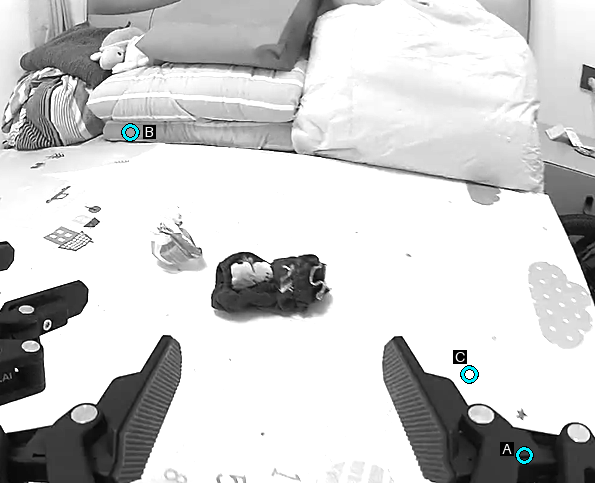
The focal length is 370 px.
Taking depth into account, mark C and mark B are 92.1 cm apart.
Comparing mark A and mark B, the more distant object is mark B.
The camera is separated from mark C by 32.9 cm.
